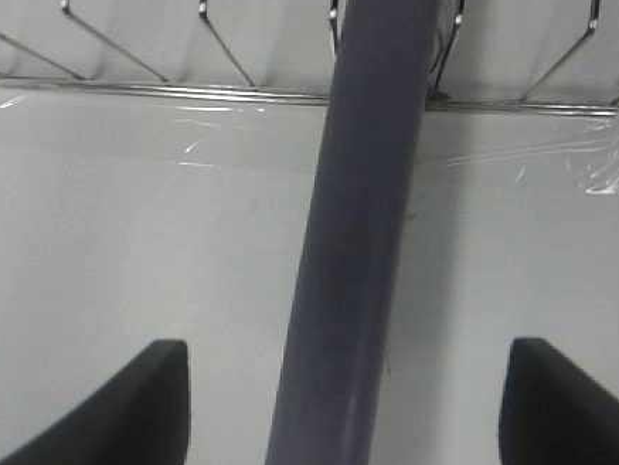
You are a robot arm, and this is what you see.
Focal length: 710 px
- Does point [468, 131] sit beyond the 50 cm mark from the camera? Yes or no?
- no
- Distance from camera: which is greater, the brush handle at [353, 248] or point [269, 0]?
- point [269, 0]
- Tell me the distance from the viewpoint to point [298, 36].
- 30.7 cm
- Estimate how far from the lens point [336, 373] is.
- 20.5 cm
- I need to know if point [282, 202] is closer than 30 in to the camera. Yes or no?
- yes
